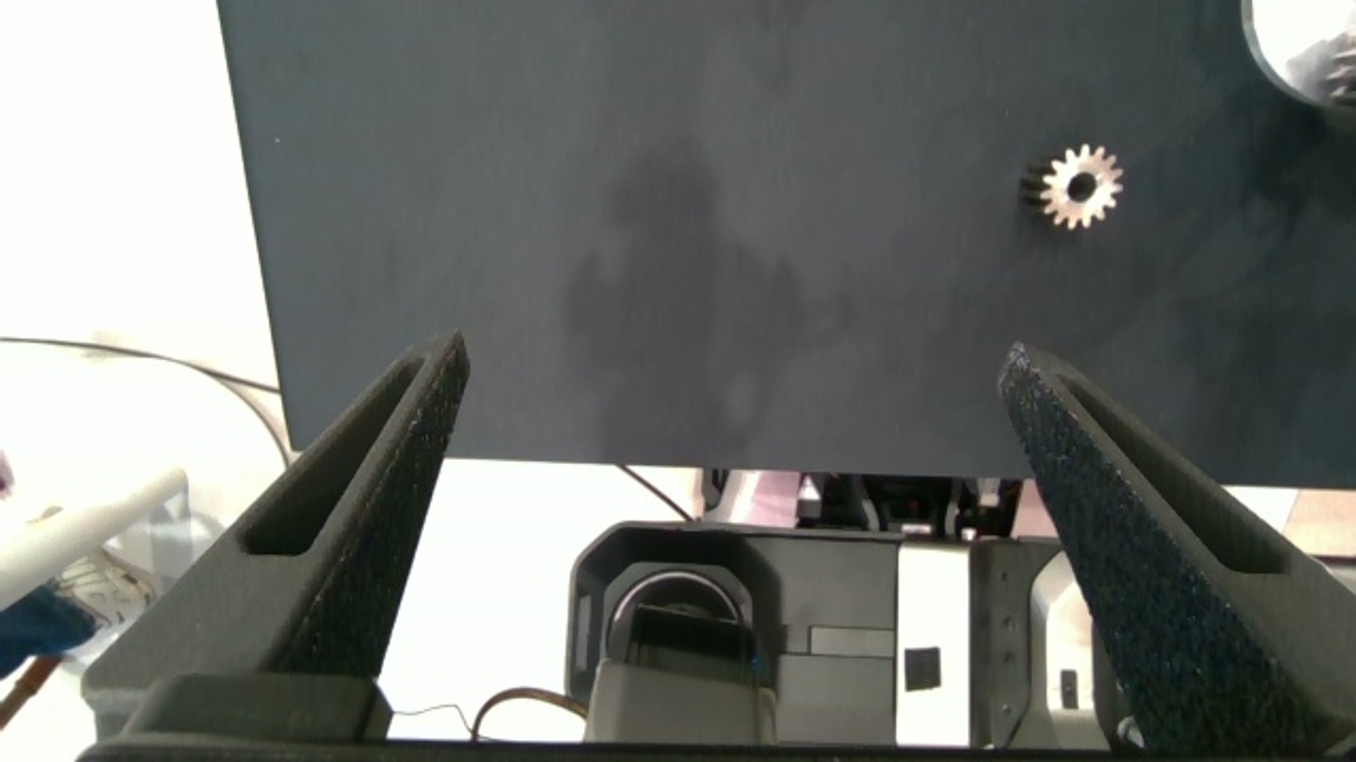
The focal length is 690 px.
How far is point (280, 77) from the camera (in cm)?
36.3
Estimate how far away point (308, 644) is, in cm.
7.0
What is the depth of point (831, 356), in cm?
41.0
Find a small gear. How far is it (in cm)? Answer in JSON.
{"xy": [1071, 187], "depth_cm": 36.7}
